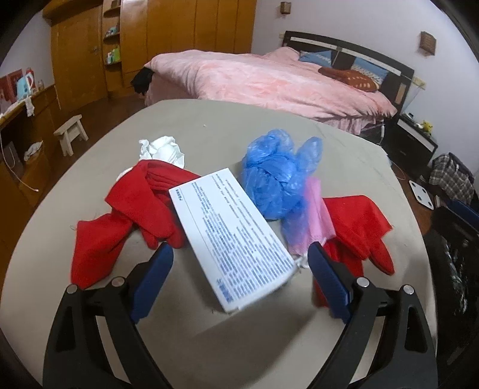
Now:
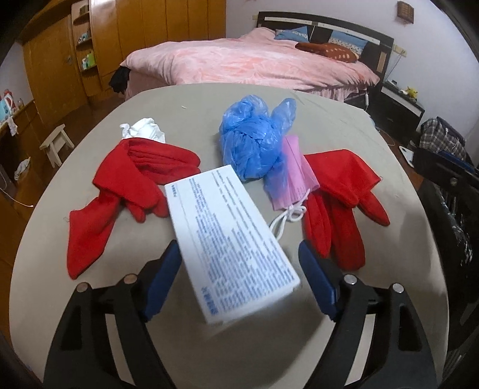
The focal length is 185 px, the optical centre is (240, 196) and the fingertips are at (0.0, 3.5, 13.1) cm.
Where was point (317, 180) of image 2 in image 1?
[333, 229]
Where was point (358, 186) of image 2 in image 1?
[370, 235]
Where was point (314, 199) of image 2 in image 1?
[328, 248]
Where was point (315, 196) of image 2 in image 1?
[330, 245]
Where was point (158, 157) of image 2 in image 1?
[177, 183]
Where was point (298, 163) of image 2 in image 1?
[318, 210]
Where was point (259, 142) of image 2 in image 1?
[283, 185]
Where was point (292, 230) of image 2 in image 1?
[304, 276]
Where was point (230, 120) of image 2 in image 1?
[255, 154]
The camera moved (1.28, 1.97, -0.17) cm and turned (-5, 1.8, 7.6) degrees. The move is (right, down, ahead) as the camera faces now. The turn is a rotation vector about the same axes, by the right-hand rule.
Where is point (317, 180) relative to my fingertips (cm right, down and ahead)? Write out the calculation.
Same point in image 1: (333, 229)
Lens distortion: too large to triangulate
Depth ≈ 15.2 cm
Right of the camera ≈ 6.7 cm
Down from the camera ≈ -1.4 cm
Offset = (right, down, depth) − fingertips = (6.7, -1.4, 15.2) − (0.0, 3.5, 13.1) = (6.7, -4.9, 2.1) cm
Between the fingers? no
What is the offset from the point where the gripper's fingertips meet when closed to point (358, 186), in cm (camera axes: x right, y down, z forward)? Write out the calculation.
Same point in image 1: (370, 235)
Lens distortion: too large to triangulate
Depth ≈ 15.7 cm
Right of the camera ≈ 11.7 cm
Down from the camera ≈ -1.0 cm
Offset = (right, down, depth) − fingertips = (11.7, -1.0, 15.7) − (0.0, 3.5, 13.1) = (11.7, -4.5, 2.6) cm
Between the fingers? no
